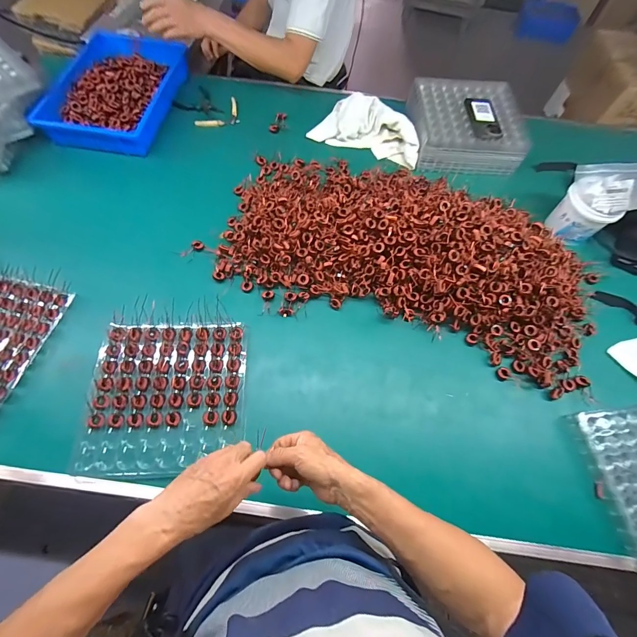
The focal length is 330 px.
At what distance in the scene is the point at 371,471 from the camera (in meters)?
0.612

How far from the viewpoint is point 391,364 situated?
688 millimetres

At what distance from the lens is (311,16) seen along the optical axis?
89.1 cm

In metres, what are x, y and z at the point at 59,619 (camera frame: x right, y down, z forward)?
(-0.222, 0.258, 0.283)

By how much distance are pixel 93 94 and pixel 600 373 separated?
1461mm

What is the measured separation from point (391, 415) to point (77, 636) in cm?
51.0

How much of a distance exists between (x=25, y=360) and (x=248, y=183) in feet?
2.022

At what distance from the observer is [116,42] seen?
1.066m

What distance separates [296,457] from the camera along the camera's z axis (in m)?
0.419

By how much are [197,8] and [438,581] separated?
124.6 cm

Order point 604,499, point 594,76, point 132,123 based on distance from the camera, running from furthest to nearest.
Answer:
point 594,76 > point 132,123 > point 604,499

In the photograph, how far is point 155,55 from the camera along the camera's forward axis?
100.6cm

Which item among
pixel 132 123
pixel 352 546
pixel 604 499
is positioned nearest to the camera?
pixel 352 546

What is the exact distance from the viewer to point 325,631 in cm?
25.2

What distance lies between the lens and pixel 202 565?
494mm

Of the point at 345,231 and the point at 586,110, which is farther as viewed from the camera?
the point at 586,110

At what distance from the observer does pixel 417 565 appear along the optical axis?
1.261ft

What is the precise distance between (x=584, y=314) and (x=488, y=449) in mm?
380

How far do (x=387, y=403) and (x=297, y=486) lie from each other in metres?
0.280

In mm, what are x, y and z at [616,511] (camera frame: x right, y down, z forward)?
(514, 333, 569)

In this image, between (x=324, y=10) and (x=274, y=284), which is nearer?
(x=274, y=284)

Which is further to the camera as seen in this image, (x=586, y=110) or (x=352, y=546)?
(x=586, y=110)

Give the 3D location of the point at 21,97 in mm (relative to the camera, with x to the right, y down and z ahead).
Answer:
(-759, -565, 843)
